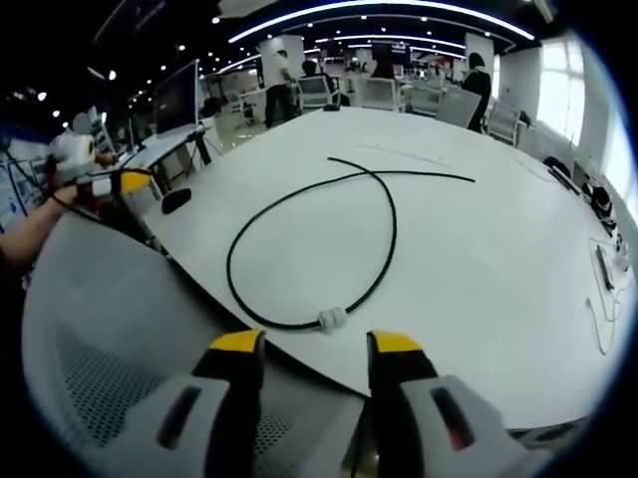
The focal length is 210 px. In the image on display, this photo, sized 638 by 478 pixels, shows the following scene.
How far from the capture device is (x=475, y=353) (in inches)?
6.86

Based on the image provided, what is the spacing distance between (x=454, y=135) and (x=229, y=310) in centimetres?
97.1

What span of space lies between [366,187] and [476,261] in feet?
0.857

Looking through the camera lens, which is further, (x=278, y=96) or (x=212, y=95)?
(x=212, y=95)

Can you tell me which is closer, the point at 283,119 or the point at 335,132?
the point at 335,132

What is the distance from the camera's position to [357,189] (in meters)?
0.419

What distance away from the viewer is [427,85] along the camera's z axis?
2.116m

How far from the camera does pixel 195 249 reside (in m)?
0.348

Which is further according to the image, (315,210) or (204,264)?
(315,210)

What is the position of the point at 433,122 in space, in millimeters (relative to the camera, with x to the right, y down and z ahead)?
(565, -587, 806)

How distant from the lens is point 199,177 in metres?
0.579

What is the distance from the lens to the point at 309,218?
37.0cm

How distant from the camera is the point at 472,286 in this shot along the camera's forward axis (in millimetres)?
238

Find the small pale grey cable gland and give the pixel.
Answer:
(333, 319)

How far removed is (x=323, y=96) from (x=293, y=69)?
1.150m

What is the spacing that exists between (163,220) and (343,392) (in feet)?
1.793

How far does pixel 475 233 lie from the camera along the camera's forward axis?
0.303m

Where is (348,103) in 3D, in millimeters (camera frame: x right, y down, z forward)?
(477, -2244, 2848)
